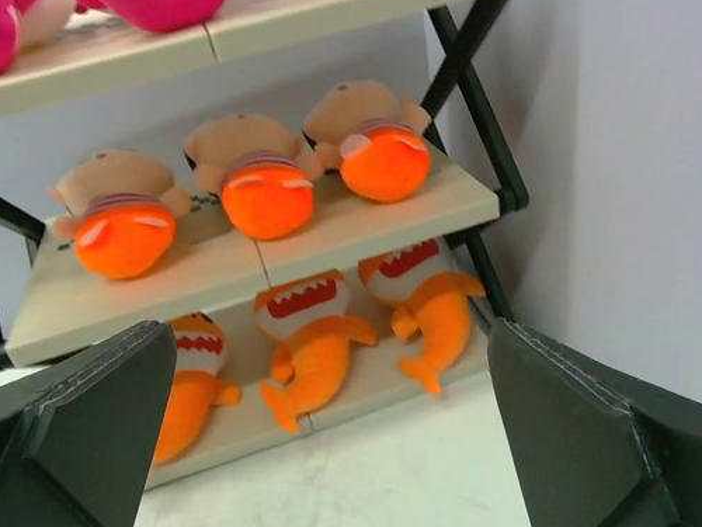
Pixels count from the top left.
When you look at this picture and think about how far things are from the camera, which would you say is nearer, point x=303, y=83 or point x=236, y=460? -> point x=236, y=460
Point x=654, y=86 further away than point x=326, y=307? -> No
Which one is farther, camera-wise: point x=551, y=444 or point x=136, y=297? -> point x=136, y=297
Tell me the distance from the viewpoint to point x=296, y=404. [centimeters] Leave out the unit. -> 59.0
